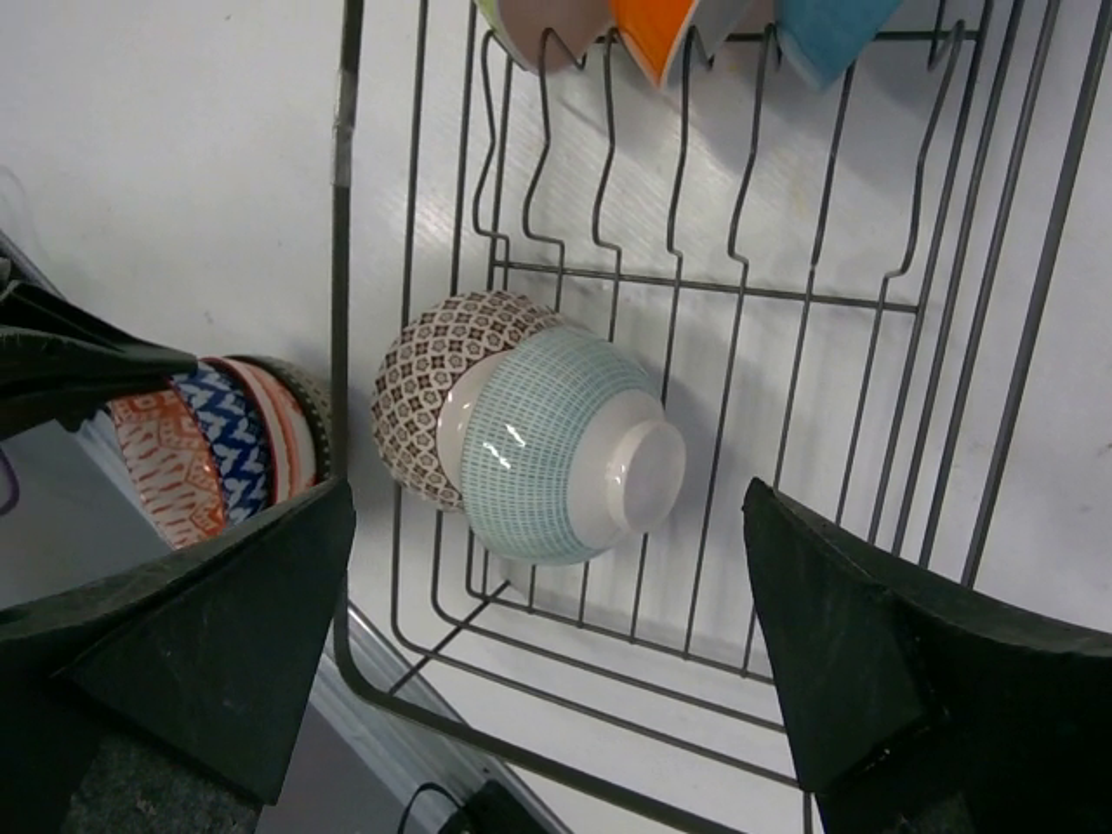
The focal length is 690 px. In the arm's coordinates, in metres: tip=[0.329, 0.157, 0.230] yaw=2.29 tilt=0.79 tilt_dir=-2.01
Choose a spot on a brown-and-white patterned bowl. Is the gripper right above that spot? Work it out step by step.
Brown-and-white patterned bowl: at (435, 372)
Where the gripper would land: (720, 384)
Offset right in the image ~ -0.101 m
Offset up in the image ~ 0.012 m
Image right, in the arm's axes = (cos(yaw), sin(yaw)) = (cos(2.29), sin(2.29)) = (-0.659, 0.752)
Image up, in the arm's axes = (-sin(yaw), cos(yaw)) = (-0.752, -0.659)
Move = offset right * image right + offset up * image up = -0.101 * (-0.659, 0.752) + 0.012 * (-0.752, -0.659) = (0.058, -0.084) m
Goal = tip + move = (0.329, 0.157) + (0.058, -0.084) = (0.387, 0.073) m
Length of the move = sqrt(0.058**2 + (-0.084)**2) = 0.102 m
Lined up (within 0.02 m)? 0.102 >= 0.02, so no
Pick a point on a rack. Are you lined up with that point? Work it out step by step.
Rack: at (638, 629)
Where the gripper would land: (720, 384)
Offset right in the image ~ -0.040 m
Offset up in the image ~ -0.142 m
Image right, in the arm's axes = (cos(yaw), sin(yaw)) = (cos(2.29), sin(2.29)) = (-0.659, 0.752)
Image up, in the arm's axes = (-sin(yaw), cos(yaw)) = (-0.752, -0.659)
Move = offset right * image right + offset up * image up = -0.040 * (-0.659, 0.752) + (-0.142) * (-0.752, -0.659) = (0.133, 0.063) m
Goal = tip + move = (0.329, 0.157) + (0.133, 0.063) = (0.462, 0.220) m
Length of the move = sqrt(0.133**2 + 0.063**2) = 0.147 m
Lined up (within 0.02 m)? 0.147 >= 0.02, so no
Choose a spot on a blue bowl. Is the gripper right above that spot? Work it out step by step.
Blue bowl: at (230, 421)
Where the gripper would land: (720, 384)
Offset right in the image ~ -0.227 m
Offset up in the image ~ -0.018 m
Image right, in the arm's axes = (cos(yaw), sin(yaw)) = (cos(2.29), sin(2.29)) = (-0.659, 0.752)
Image up, in the arm's axes = (-sin(yaw), cos(yaw)) = (-0.752, -0.659)
Move = offset right * image right + offset up * image up = -0.227 * (-0.659, 0.752) + (-0.018) * (-0.752, -0.659) = (0.163, -0.159) m
Goal = tip + move = (0.329, 0.157) + (0.163, -0.159) = (0.492, -0.002) m
Length of the move = sqrt(0.163**2 + (-0.159)**2) = 0.228 m
Lined up (within 0.02 m)? 0.228 >= 0.02, so no
